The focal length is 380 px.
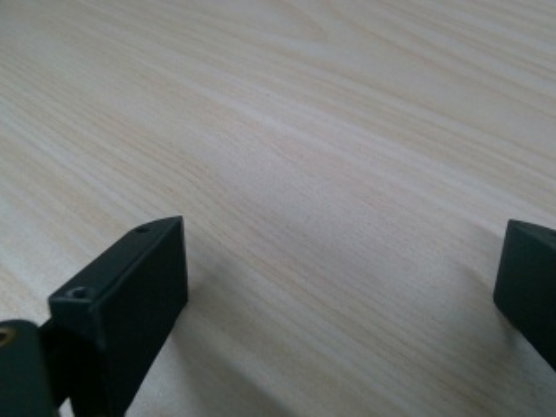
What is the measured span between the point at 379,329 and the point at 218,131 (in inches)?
3.31

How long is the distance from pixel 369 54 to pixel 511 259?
10.2cm

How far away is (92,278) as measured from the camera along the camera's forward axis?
0.063 m

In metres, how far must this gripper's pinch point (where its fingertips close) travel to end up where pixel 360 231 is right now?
0.009

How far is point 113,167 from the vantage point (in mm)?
129

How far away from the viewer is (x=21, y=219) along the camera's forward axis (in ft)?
0.398

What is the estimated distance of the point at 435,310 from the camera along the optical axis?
0.102 metres

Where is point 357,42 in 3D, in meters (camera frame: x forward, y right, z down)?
(0.152, 0.033, -0.068)

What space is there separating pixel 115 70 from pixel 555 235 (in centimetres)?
15.3

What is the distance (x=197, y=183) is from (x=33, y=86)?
0.079 meters

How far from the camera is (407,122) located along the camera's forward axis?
13.3 centimetres

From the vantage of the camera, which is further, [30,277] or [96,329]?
[30,277]

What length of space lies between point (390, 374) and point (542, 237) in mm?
50

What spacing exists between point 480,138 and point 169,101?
0.370 feet

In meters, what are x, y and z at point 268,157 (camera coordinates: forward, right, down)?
(0.128, -0.003, -0.017)

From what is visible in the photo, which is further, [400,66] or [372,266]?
[400,66]

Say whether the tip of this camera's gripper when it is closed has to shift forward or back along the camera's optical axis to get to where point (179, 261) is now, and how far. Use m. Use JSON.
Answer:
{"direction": "back", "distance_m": 0.026}

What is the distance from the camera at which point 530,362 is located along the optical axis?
94 millimetres

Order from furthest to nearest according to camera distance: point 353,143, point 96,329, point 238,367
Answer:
point 353,143 > point 238,367 > point 96,329

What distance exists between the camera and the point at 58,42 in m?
0.158

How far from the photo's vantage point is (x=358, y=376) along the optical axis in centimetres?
9.6

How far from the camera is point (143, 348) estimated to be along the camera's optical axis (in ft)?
0.234

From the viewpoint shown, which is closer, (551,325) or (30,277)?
(551,325)

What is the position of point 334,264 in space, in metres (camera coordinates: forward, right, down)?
(0.110, 0.017, 0.017)

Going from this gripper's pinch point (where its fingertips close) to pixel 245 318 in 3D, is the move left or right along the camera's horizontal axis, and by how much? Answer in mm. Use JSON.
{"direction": "left", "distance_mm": 25}

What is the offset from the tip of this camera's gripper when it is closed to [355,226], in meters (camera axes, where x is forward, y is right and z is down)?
(0.003, 0.007, -0.001)

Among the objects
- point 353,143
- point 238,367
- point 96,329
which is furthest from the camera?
point 353,143
